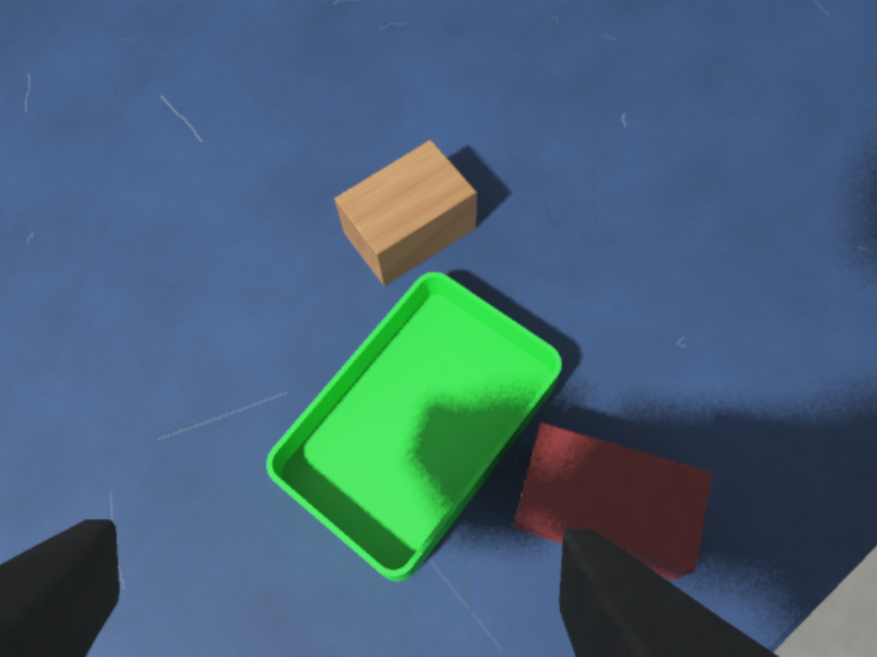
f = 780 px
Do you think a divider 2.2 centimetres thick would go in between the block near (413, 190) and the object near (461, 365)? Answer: No.
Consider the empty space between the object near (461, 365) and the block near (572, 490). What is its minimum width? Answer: 0.5 centimetres.
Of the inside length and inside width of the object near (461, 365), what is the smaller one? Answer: 5.3 centimetres.
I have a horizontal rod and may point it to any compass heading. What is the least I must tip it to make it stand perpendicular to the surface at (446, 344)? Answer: 90°.
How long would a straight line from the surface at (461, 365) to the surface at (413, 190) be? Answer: 6.3 centimetres.
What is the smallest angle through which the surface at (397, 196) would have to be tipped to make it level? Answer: 0°.
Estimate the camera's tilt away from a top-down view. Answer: 22°.
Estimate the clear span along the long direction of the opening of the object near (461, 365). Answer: 8.5 centimetres.
